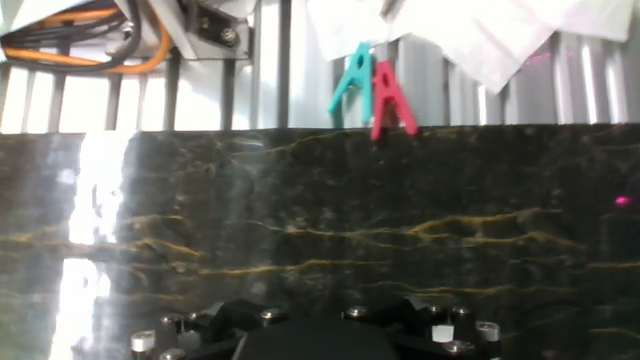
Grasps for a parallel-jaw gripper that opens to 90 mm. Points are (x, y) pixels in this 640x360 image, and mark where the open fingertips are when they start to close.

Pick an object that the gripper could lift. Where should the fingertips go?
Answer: [[322, 81], [433, 120]]

